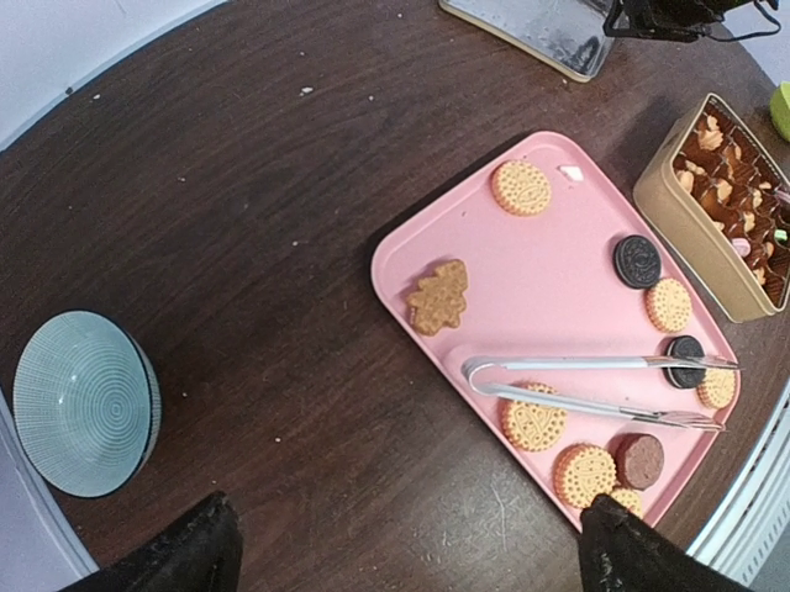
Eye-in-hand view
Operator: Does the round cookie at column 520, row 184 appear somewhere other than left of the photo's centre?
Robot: Yes.
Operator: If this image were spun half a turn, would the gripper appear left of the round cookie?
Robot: No.
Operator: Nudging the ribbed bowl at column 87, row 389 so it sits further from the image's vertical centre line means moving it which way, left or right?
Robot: Left.
